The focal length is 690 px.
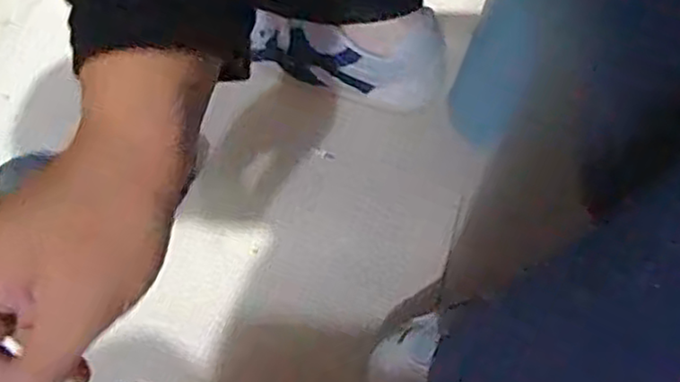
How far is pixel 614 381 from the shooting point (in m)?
0.354

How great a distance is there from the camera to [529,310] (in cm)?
41.3

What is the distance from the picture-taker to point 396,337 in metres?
0.472

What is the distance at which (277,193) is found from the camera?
586 millimetres

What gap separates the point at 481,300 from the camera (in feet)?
1.460

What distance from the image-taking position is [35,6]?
2.291 feet

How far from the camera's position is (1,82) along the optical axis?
66.1 cm
